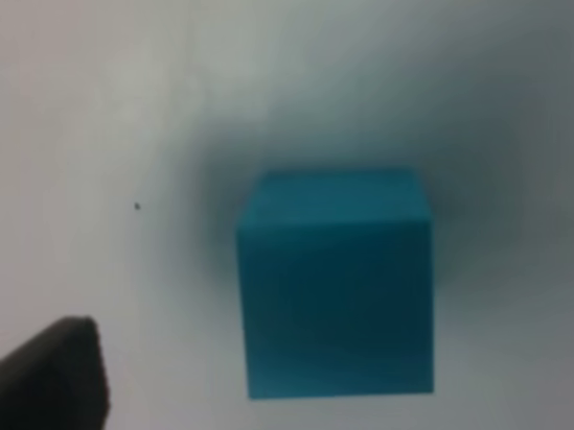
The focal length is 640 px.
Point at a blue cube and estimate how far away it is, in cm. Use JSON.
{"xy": [337, 283], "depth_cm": 12.6}
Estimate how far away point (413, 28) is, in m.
0.143
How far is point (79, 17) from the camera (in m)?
0.143
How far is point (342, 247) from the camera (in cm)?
12.5
